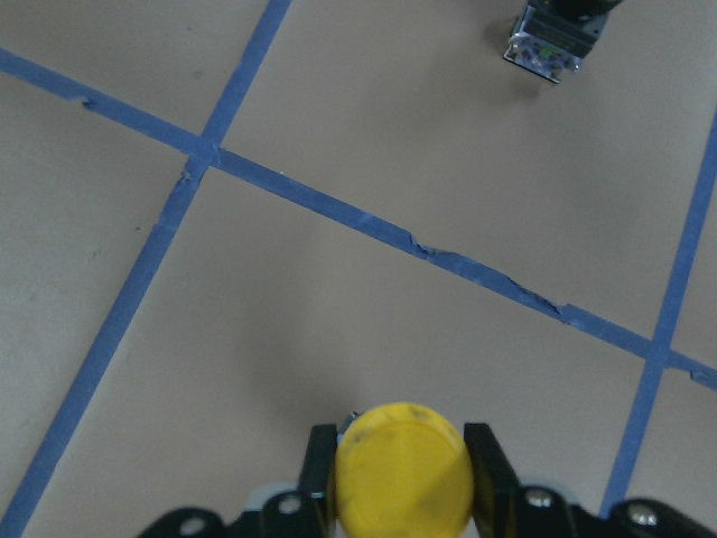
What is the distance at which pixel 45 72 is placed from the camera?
0.24m

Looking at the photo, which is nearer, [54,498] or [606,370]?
[54,498]

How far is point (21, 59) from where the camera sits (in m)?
0.24

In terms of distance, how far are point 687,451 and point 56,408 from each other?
28.6 cm

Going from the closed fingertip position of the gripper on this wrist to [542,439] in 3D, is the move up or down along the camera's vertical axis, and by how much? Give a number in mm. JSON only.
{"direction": "down", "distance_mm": 21}

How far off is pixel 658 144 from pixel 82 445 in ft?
1.01

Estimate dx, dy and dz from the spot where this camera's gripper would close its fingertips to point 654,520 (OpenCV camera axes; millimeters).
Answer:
(45, -9, -59)

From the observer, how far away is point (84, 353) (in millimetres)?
224

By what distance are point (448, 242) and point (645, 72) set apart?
0.468ft

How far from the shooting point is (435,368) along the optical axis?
0.24 metres

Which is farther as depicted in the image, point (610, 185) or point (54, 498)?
point (610, 185)

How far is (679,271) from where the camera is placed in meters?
0.26

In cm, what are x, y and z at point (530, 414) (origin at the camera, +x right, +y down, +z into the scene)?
(7.8, 6.7, 24.1)

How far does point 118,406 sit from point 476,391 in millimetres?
158

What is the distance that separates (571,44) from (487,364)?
153mm

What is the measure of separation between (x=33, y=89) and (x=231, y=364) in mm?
156

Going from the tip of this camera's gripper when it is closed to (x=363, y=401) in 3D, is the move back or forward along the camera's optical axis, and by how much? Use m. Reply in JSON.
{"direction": "forward", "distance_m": 0.074}

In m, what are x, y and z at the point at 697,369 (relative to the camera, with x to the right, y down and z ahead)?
(0.164, 0.049, 0.253)

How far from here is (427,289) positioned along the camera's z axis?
0.802ft

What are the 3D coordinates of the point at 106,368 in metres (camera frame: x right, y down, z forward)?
(-0.109, 0.043, 0.224)

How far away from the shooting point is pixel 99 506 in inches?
8.51

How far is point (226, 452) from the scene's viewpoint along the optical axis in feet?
0.74

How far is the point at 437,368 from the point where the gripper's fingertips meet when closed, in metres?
0.08

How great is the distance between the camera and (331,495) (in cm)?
12.9
